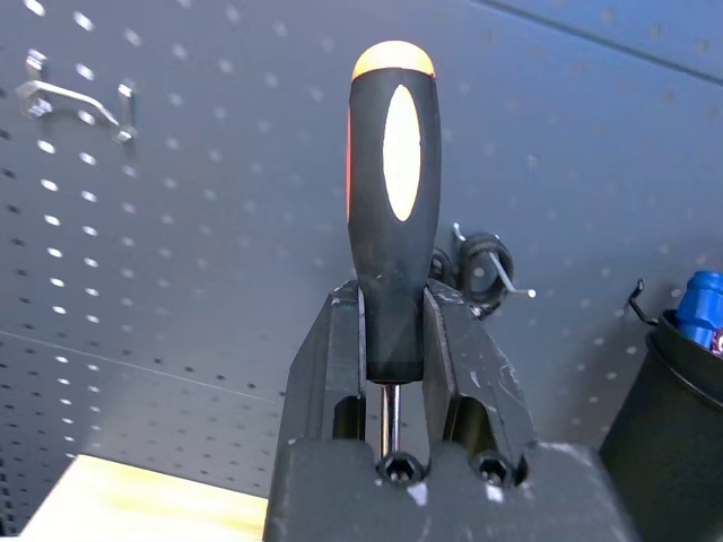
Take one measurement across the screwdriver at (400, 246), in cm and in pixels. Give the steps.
Physical size ≈ 2.1 cm
Opposite edges: (350, 246), (432, 246)
Size in pixels = 432 − 350 = 82 px
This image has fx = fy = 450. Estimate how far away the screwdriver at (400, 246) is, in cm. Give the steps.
Depth = focal length × physical size / size in pixels = 450 × 2.1 / 82 = 11.5 cm
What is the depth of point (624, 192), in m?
0.247
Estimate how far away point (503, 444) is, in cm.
7.0
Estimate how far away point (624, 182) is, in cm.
24.4
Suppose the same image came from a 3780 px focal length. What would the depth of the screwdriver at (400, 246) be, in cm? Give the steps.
Depth = focal length × physical size / size in pixels = 3780 × 2.1 / 82 = 96.8 cm
